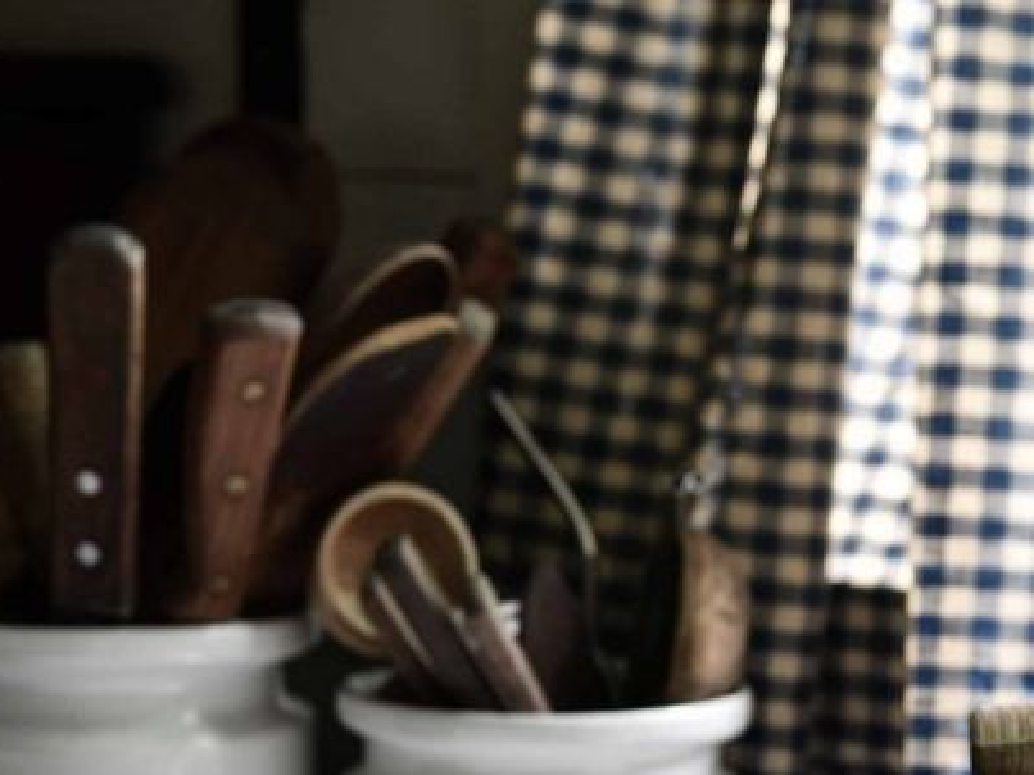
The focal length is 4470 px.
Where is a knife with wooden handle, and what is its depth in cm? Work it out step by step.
Position in the image: (93, 424)
Edge pixels: (93, 619), (98, 224)
Span in pixels = sqrt((98 - 93)^2 + (619 - 224)^2) = 395 px
Physical span ≈ 12.9 cm
Distance = focal length * physical span / span in pixels = 4470 * 12.9 / 395 = 146.0 cm
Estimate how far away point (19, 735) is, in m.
1.52
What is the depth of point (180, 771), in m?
1.53
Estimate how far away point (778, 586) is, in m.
1.58
